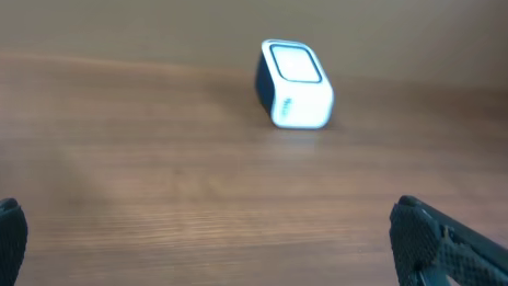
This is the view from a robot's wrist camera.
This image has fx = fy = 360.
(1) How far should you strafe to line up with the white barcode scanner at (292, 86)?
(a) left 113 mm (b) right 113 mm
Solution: (b) right 113 mm
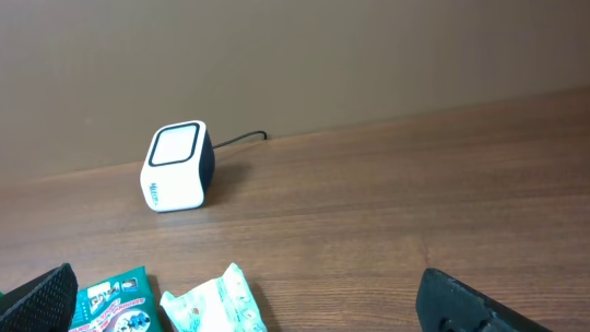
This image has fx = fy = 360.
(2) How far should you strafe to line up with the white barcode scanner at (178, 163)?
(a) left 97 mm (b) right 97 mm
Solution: (a) left 97 mm
